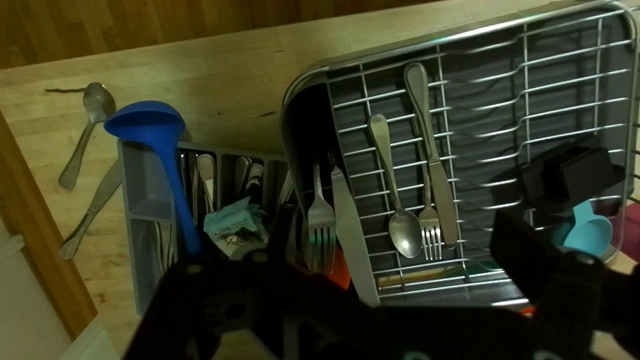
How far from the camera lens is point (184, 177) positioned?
1.638ft

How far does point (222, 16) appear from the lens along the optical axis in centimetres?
129.9

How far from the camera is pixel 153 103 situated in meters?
0.412

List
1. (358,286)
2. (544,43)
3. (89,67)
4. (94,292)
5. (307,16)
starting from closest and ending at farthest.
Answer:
(358,286)
(544,43)
(89,67)
(94,292)
(307,16)

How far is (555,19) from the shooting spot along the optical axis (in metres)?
0.396

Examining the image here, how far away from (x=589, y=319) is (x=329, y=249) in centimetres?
28.0

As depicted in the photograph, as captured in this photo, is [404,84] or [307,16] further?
[307,16]

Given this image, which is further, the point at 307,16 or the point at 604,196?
the point at 307,16

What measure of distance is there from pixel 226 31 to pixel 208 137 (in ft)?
3.139

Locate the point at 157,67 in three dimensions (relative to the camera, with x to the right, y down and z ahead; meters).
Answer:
(-0.215, -0.149, 0.478)

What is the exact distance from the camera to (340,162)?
1.184 ft

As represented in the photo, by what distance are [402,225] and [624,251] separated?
270 mm

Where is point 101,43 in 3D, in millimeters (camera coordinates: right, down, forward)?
(-823, -516, 1367)

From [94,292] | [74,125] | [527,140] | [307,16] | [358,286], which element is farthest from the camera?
[307,16]

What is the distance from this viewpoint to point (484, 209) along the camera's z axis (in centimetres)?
46.9

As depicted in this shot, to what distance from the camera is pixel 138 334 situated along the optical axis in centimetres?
8.3

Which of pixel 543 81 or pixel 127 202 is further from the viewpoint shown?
pixel 127 202

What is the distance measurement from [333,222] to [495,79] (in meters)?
0.251

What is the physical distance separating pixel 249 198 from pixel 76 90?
0.283m

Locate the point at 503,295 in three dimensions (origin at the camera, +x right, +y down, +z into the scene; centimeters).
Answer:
(25.0, 15.8, 50.7)

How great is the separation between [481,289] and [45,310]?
84.88 inches

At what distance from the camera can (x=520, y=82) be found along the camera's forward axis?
1.358 feet

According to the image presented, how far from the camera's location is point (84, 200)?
22.20 inches
